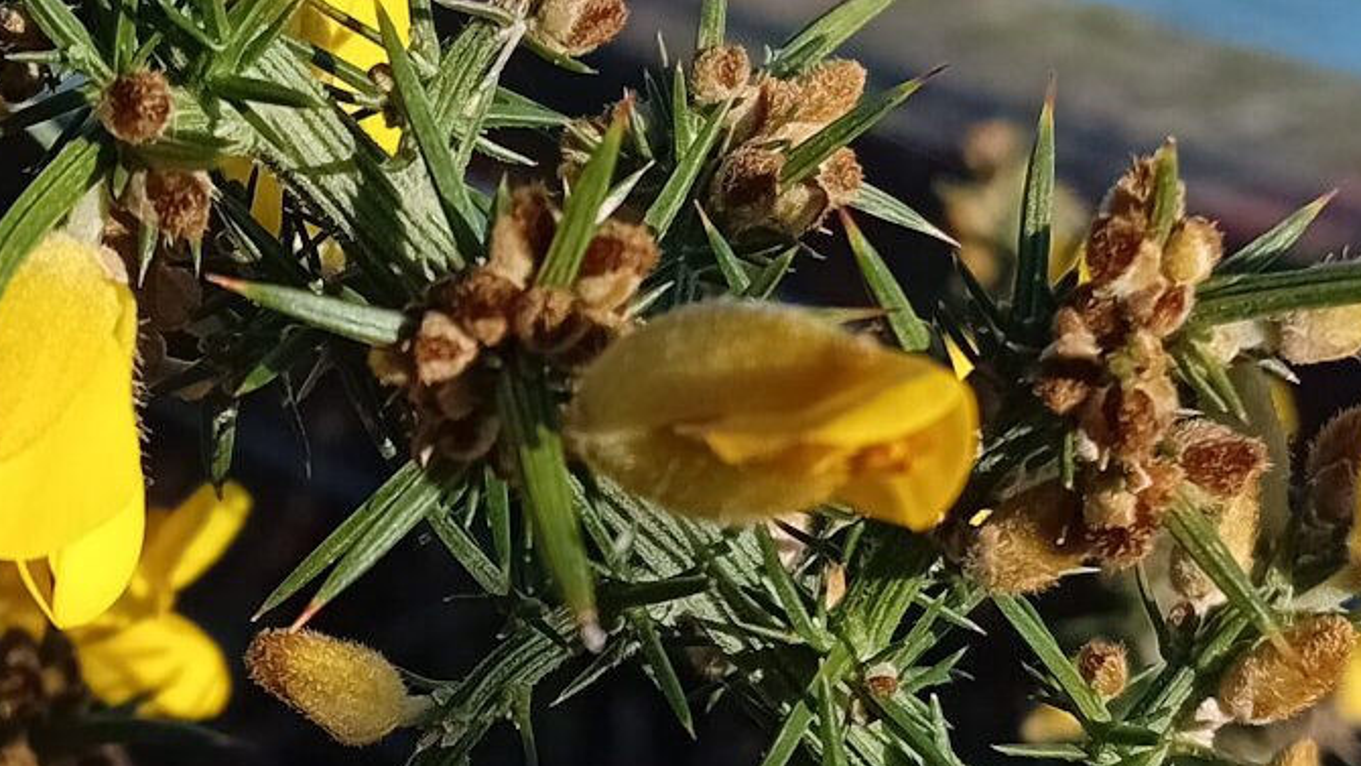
Is it the spot at pixel x=165, y=677 or the yellow petal at x=770, y=417 that's farther from the camera? Answer: spot at pixel x=165, y=677
Compute the depth of the spot at pixel x=484, y=387 in camera coordinates. Report lengths in cm. Digits only. Answer: 11.0
what depth is the spot at pixel x=653, y=397 at
Report lengths in cm. Digits only. Answer: 10.3
Along the viewing direction, how far away is the spot at pixel x=502, y=399 (cm)? Digits only. Answer: 10.9
